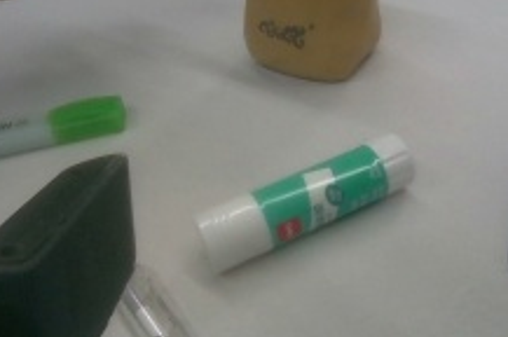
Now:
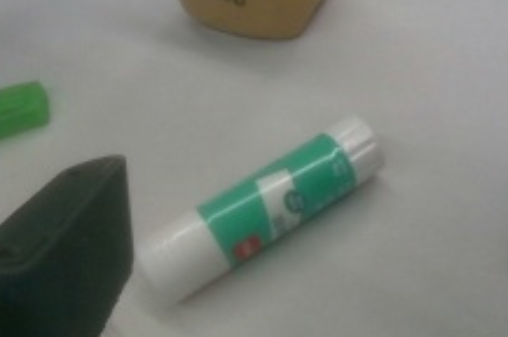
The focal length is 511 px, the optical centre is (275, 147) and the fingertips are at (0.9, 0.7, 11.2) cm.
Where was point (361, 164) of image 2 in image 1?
[394, 171]
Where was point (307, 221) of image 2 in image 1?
[342, 218]
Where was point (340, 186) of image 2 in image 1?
[374, 188]
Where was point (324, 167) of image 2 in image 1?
[362, 173]
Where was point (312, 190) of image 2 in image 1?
[350, 188]
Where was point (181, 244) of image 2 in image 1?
[236, 220]
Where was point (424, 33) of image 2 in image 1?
[457, 84]
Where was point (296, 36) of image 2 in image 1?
[343, 80]
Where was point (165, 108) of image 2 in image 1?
[225, 127]
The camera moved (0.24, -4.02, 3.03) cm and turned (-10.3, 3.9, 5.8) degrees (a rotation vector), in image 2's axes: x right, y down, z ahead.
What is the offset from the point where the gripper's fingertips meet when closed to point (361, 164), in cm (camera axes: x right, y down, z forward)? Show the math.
Match in image 1: (394, 171)
Lens distortion: small
With the camera's turn undone = (394, 171) rotated by (10.3, -3.9, -5.8) degrees = (356, 69)
Parallax in y = 69 - 164 = -95 px
Pixels from centre = 69 - 147 = -78 px
Depth = (focal length · move down - pixels from centre · move ahead) / parallax = (511 · (-4.02) - (-78) · 3.03) / (-95) = (-2054.22 - (-236.34)) / (-95) = -1817.88 / (-95) = 19.1 cm
Right of the camera = (x - centre x) · depth / focal length = (361 - 275) · 19.1 / 511 = 3.2 cm
Down from the camera = (y - centre y) · depth / focal length = (164 - 147) · 19.1 / 511 = 0.6 cm
Offset = (right, down, depth) - fingertips = (3.2, 0.6, 19.1) - (0.9, 0.7, 11.2) = (2.3, -0.1, 7.9) cm
If I closed now, would that point be between the fingertips? no
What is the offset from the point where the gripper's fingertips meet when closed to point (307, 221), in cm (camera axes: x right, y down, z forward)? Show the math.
Match in image 1: (342, 218)
Lens distortion: small
With the camera's turn undone = (342, 218) rotated by (10.3, -3.9, -5.8) degrees = (309, 120)
Parallax in y = 120 - 221 = -101 px
Pixels from centre = 120 - 147 = -27 px
Depth = (focal length · move down - pixels from centre · move ahead) / parallax = (511 · (-4.02) - (-27) · 3.03) / (-101) = (-2054.22 - (-81.81)) / (-101) = -1972.41 / (-101) = 19.5 cm
Right of the camera = (x - centre x) · depth / focal length = (307 - 275) · 19.5 / 511 = 1.2 cm
Down from the camera = (y - centre y) · depth / focal length = (221 - 147) · 19.5 / 511 = 2.8 cm
Offset = (right, down, depth) - fingertips = (1.2, 2.8, 19.5) - (0.9, 0.7, 11.2) = (0.3, 2.1, 8.3) cm
If I closed now, would that point be between the fingertips? no
